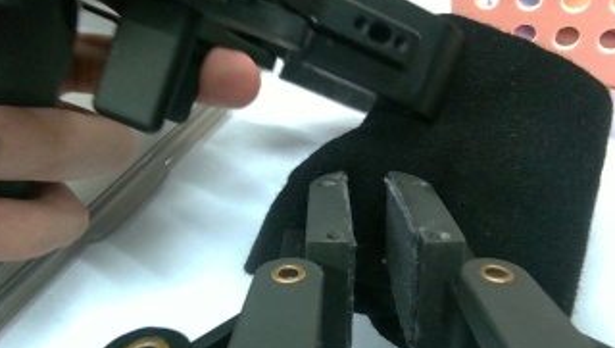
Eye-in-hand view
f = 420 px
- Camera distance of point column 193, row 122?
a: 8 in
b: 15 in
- a
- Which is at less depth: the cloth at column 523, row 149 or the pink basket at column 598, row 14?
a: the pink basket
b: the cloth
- b
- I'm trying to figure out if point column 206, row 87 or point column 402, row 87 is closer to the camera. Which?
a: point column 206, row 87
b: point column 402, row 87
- b
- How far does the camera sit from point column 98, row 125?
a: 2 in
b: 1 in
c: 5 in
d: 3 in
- c
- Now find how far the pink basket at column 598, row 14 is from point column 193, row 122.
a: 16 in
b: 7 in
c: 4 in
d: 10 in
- b
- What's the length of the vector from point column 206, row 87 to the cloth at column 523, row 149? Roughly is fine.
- 4 in
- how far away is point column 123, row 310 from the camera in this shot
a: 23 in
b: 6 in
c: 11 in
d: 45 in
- b
